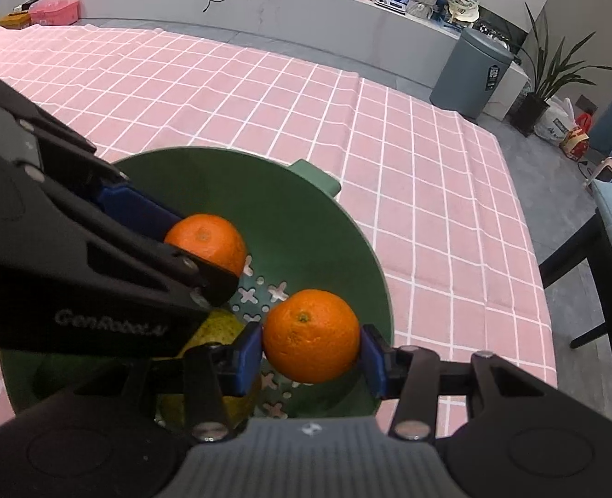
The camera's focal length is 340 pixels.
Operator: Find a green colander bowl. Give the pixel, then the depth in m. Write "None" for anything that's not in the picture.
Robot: (354, 234), 0.181 metres
